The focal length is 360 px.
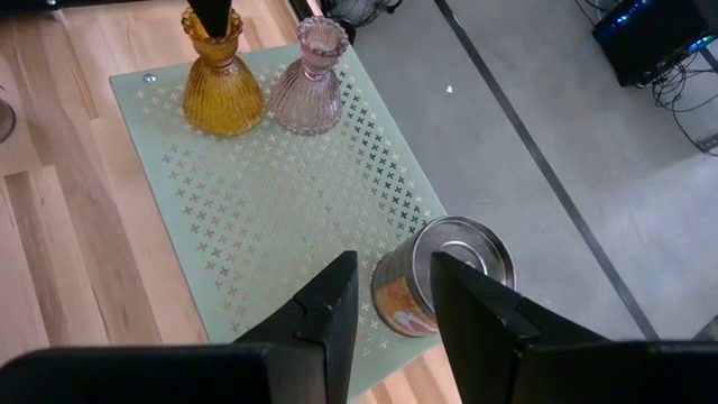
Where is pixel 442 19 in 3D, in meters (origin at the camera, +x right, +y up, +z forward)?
(0.426, 1.018, 2.013)

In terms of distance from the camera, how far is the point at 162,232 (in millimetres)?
410

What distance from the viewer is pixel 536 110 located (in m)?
1.957

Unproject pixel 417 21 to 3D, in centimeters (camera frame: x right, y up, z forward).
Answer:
(27.9, 97.1, 194.5)

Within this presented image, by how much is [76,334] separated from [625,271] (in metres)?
2.062

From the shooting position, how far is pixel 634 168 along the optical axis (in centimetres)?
201.6

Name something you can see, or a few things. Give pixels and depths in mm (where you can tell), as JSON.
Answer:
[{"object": "orange label", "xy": [402, 305], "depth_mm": 250}, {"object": "pinkish glass holder", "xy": [311, 77]}]

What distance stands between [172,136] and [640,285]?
209.1 cm

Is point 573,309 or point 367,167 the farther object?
point 573,309

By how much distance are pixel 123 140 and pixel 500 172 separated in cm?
159.4

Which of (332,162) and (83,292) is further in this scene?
(83,292)

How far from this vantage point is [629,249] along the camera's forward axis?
1.786 m

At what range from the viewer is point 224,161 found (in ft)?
1.006

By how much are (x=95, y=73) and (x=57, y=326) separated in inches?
11.95

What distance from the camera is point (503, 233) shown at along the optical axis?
1.598 m

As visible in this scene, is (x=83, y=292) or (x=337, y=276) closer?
(x=337, y=276)

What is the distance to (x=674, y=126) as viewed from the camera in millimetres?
2277

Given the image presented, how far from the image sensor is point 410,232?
1.083ft
